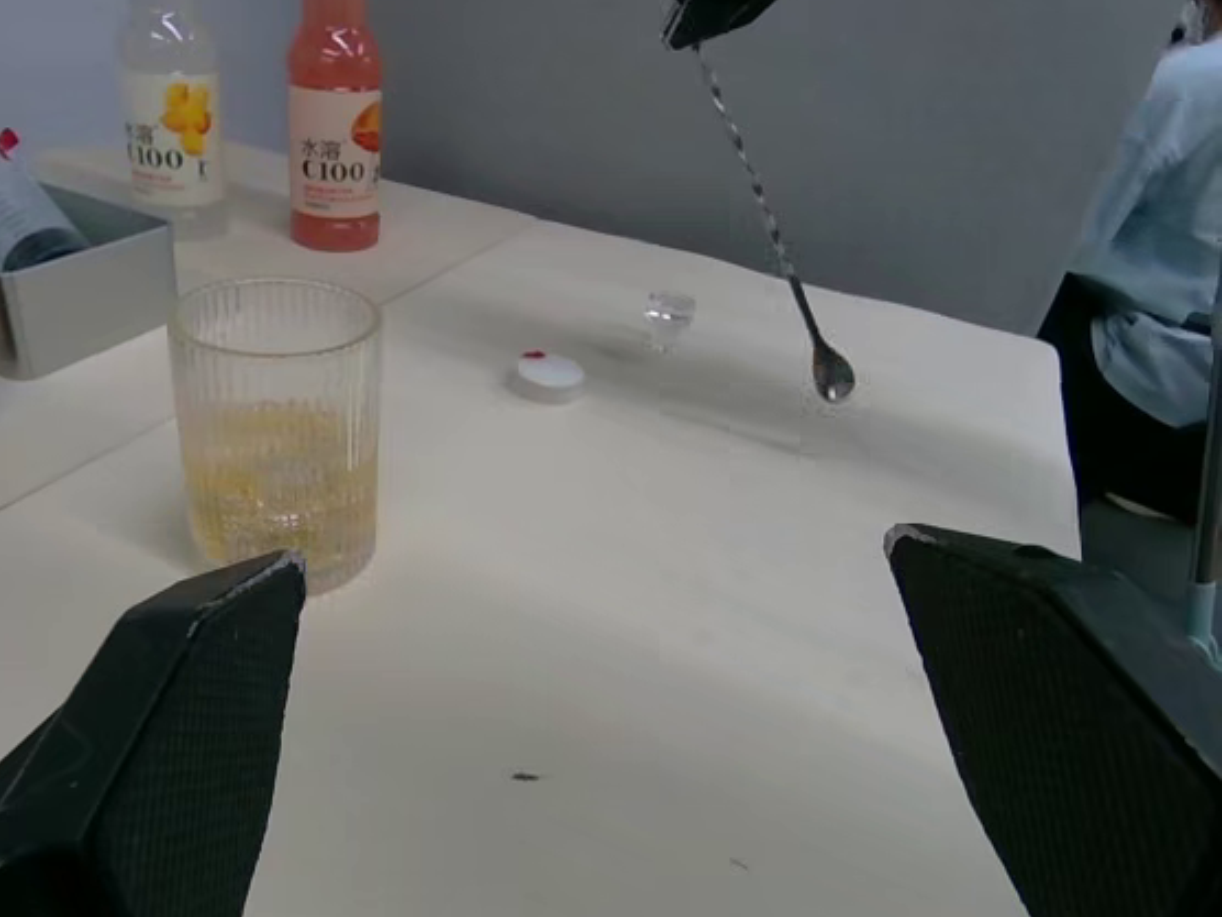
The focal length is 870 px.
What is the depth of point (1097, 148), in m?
0.586
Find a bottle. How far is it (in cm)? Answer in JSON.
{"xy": [335, 60], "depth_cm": 55.4}
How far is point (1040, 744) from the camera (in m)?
0.073
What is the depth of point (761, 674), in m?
0.298
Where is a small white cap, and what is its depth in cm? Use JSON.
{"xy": [550, 379], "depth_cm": 45.2}
